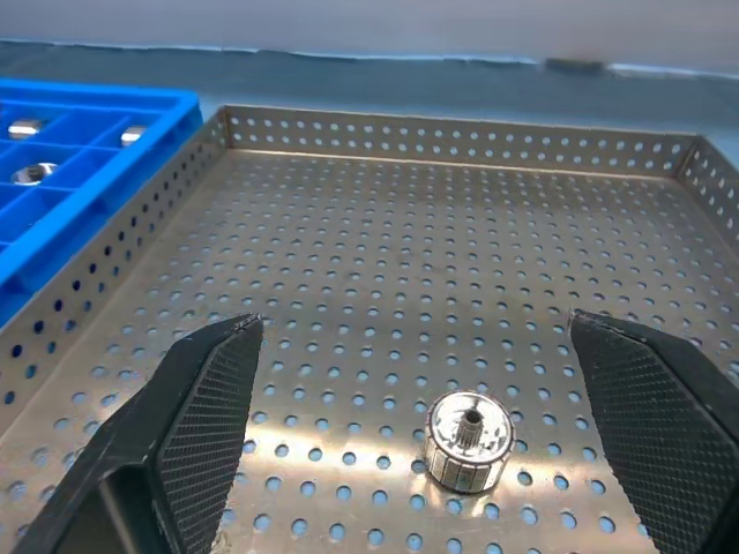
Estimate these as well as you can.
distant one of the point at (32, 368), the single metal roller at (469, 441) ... the point at (32, 368)
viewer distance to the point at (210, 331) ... 0.084 meters
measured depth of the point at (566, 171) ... 0.420 meters
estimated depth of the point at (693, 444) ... 0.065 meters
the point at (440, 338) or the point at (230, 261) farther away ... the point at (230, 261)
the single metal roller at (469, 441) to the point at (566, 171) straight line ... 0.317 meters
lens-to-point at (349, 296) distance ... 0.302 meters
